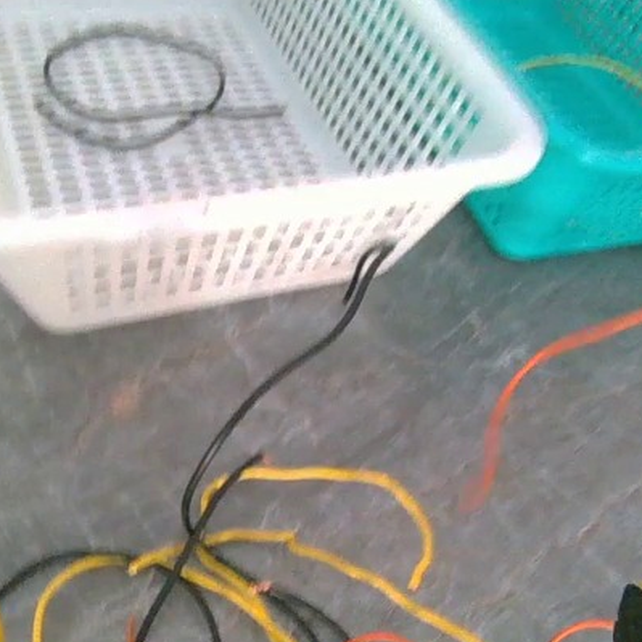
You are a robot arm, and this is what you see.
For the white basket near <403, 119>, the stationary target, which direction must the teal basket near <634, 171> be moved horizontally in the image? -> left
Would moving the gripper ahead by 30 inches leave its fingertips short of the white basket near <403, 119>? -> no
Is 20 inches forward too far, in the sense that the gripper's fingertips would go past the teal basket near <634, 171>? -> yes
